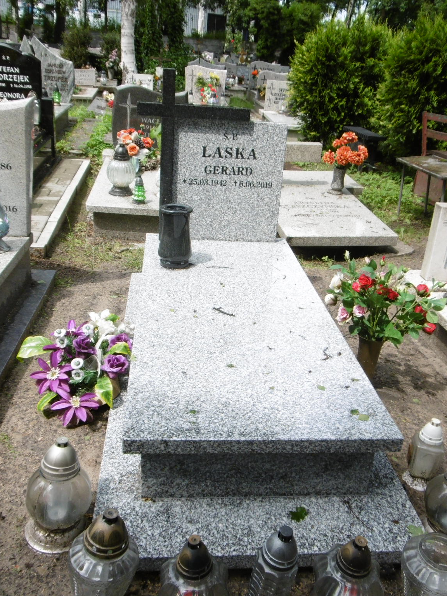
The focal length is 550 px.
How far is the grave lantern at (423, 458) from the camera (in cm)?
170.7
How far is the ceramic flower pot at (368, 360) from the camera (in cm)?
242.0
